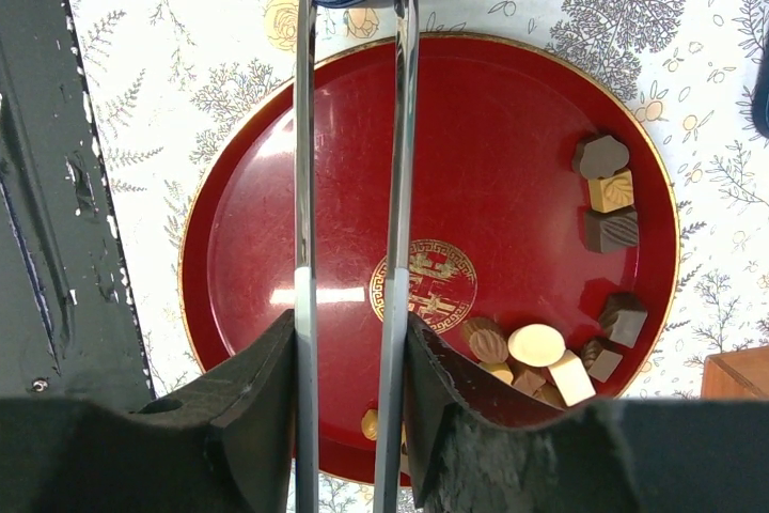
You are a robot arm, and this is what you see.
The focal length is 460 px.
Q1. When listing objects in order starting from the image's left edge, does the gold-brown emblem come after or before the gripper?
A1. After.

Q2. From the camera's view, if a tape measure were pulled out from the gripper to reach the gold-brown emblem, which way would it extend, left or right?
A2. Right.

